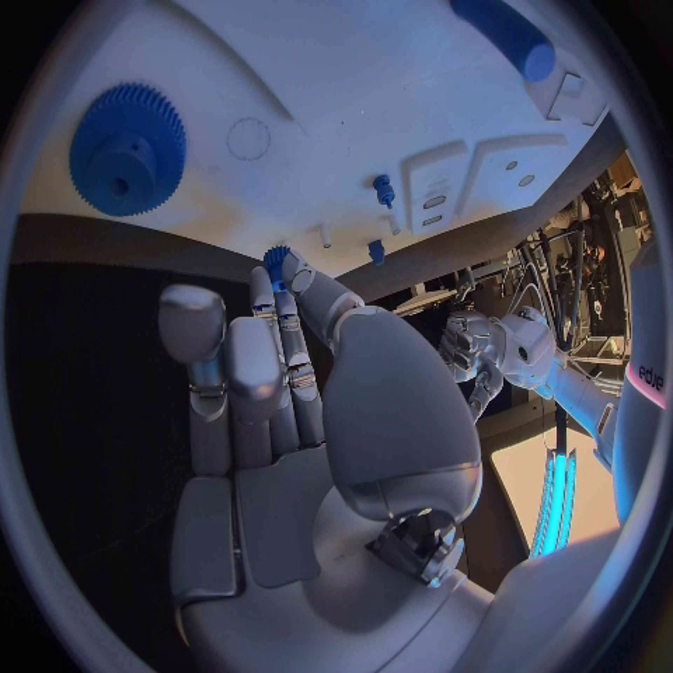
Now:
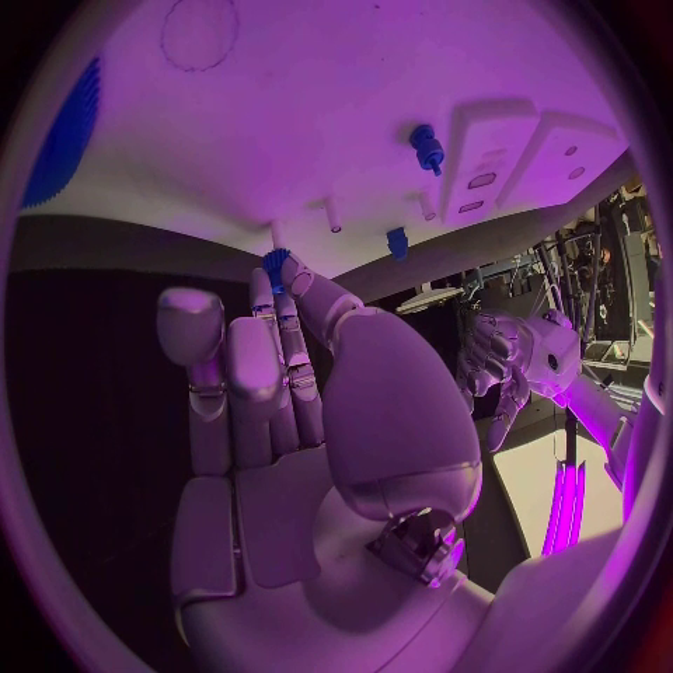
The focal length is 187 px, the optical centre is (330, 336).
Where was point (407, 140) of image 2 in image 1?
[371, 185]
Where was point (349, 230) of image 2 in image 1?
[336, 246]
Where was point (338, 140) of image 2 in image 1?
[322, 192]
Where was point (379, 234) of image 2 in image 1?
[361, 246]
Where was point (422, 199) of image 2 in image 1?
[390, 219]
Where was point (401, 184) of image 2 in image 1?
[371, 212]
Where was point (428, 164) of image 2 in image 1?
[383, 202]
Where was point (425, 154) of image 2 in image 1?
[381, 196]
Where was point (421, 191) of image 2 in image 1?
[388, 214]
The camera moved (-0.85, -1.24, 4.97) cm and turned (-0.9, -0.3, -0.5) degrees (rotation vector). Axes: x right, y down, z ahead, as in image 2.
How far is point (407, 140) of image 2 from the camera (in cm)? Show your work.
In image 1: (371, 185)
Lens distortion: too large to triangulate
Depth by eye ~ 7.2 cm
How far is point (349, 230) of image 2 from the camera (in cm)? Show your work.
In image 1: (336, 246)
Lens distortion: too large to triangulate
Depth by eye ~ 15.7 cm
